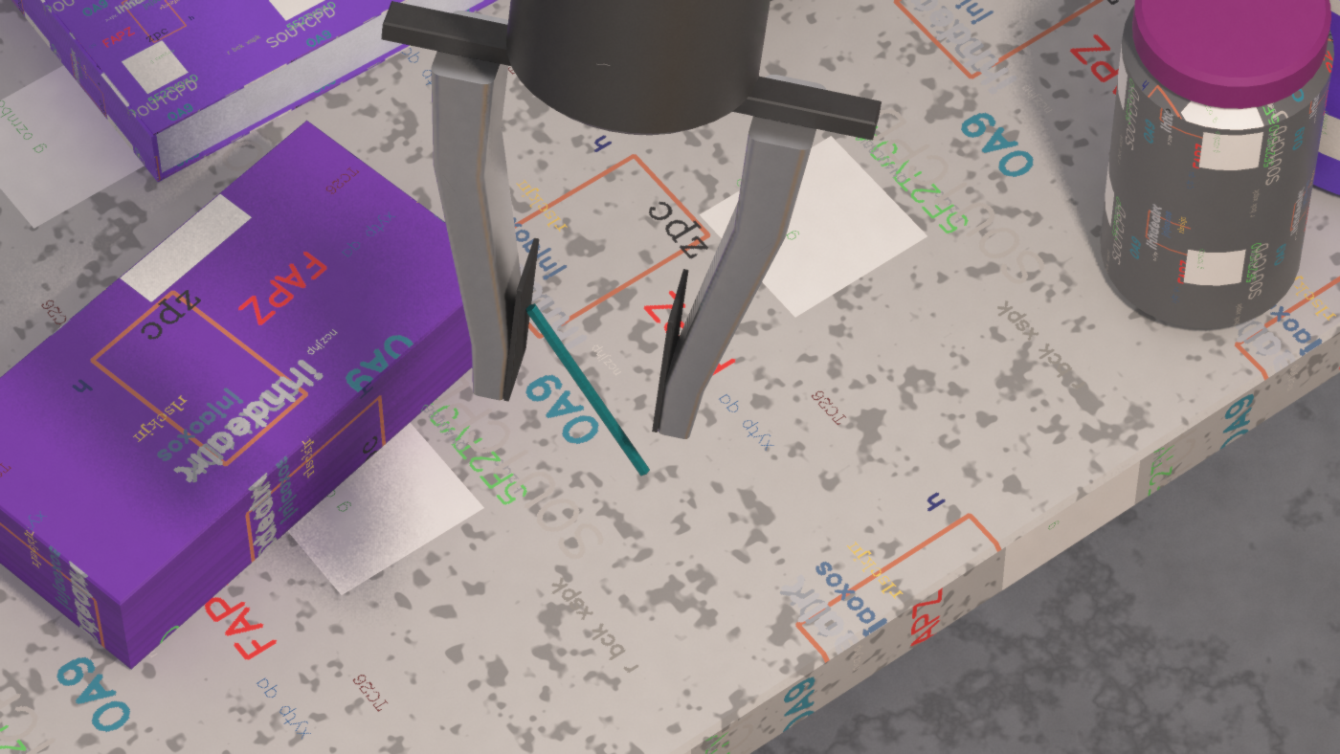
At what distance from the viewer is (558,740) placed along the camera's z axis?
1573mm

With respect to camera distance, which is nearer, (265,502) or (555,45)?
(555,45)

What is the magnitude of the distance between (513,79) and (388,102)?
43 millimetres

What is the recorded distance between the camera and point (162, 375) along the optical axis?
160.5 centimetres

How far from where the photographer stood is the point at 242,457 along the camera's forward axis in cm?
158.7

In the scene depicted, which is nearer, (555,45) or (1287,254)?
(555,45)

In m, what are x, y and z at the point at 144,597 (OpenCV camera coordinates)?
(-0.163, 0.068, 1.566)

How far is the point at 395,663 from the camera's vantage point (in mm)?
1589

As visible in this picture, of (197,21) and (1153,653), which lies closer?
(197,21)

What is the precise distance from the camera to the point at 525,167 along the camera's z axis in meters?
1.70

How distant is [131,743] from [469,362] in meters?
0.17

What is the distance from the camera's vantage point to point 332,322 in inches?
63.66

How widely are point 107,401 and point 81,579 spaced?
65mm

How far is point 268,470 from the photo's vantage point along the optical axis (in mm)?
1584

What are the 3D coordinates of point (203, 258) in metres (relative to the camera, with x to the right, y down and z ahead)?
(-0.150, -0.038, 1.632)

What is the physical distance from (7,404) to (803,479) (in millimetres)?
255

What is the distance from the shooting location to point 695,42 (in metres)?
1.27
